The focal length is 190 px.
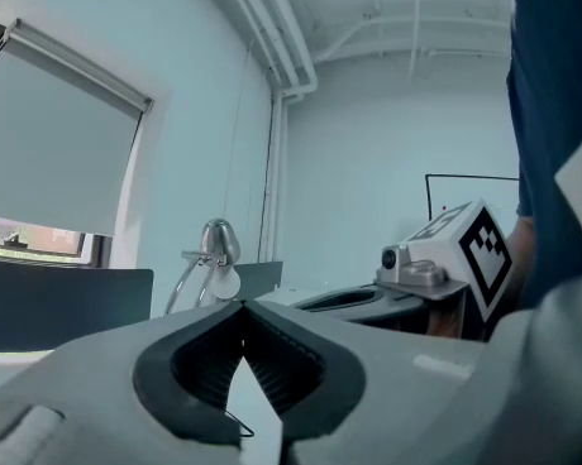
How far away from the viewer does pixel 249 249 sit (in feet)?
4.648

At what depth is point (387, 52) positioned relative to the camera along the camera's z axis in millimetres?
1729

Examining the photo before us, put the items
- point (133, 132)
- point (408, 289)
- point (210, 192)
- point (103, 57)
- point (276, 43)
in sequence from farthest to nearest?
point (276, 43) → point (210, 192) → point (133, 132) → point (103, 57) → point (408, 289)

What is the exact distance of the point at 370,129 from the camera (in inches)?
67.19

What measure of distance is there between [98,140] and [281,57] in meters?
1.650

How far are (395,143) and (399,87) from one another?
735mm

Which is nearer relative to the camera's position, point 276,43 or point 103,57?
point 103,57

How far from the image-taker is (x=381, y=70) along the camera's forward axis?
5.664ft

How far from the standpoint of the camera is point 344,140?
5.739 feet

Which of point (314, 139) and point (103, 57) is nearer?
point (103, 57)

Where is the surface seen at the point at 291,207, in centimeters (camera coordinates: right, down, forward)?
(1.0, -23.0, 179.2)

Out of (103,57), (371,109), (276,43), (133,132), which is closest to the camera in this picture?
(103,57)

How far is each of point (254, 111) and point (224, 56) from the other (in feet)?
1.651

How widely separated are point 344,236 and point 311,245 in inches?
11.58

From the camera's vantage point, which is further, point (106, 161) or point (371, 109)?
point (371, 109)

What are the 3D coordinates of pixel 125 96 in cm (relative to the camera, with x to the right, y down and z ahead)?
(-71.2, -60.5, 51.7)

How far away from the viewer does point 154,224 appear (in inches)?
24.59

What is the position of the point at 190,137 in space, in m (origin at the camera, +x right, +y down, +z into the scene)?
(-0.476, -0.465, 0.767)

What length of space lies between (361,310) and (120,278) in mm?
633

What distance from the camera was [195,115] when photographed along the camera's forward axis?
2.562 feet

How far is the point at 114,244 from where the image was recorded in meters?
0.594

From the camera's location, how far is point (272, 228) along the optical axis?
159.3 cm

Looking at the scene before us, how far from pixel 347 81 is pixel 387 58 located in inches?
26.85
